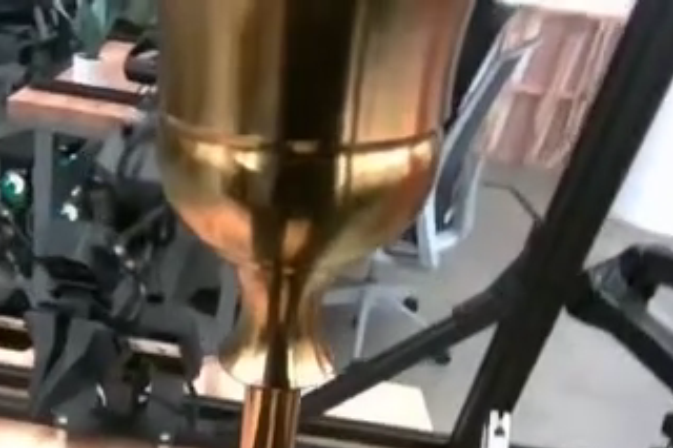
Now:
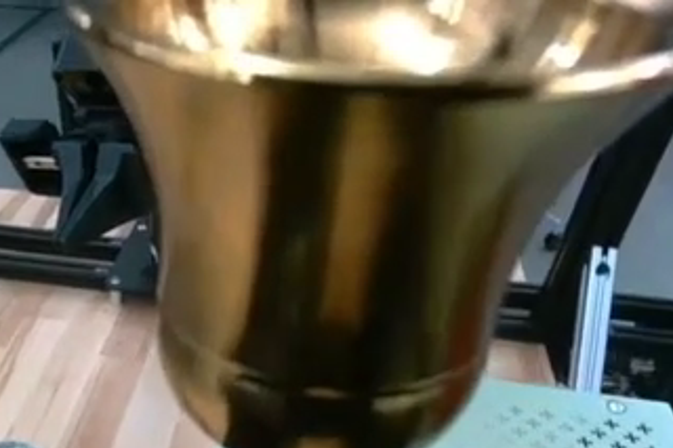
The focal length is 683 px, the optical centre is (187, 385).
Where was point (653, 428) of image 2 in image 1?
out of view
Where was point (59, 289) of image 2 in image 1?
[6, 421]
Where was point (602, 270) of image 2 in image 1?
[499, 432]
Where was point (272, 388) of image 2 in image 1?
moved
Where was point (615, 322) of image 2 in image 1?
out of view
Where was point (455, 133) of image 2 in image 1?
out of view
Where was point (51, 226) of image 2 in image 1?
out of view
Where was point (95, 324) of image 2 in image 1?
out of view
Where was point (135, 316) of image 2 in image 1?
out of view
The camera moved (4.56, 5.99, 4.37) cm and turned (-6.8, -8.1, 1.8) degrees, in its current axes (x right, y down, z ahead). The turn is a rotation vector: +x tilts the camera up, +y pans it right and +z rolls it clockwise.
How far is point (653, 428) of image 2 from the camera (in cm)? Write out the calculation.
Same point in image 1: out of view, so can't triangulate
Estimated depth ≈ 38.5 cm
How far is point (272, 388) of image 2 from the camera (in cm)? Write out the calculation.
Same point in image 1: it moved, so can't triangulate
Estimated depth ≈ 6.1 cm
